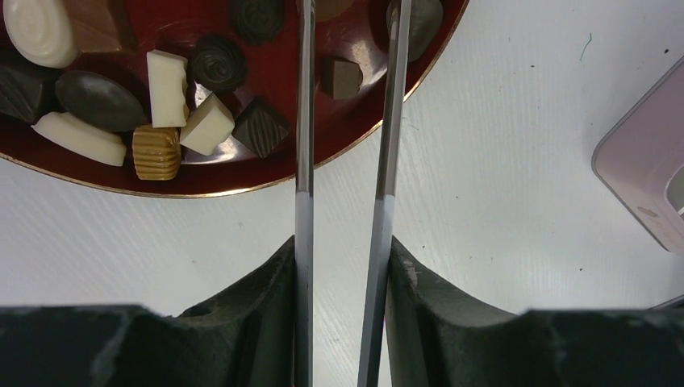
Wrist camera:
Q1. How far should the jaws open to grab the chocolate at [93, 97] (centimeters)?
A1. about 2.4 cm

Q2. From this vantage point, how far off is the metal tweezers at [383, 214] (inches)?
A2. about 4.3 in

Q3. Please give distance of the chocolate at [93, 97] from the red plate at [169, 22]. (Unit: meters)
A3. about 0.052 m

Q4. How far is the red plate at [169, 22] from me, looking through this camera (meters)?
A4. about 0.174 m

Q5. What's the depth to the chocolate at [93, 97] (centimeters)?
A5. about 16.5 cm

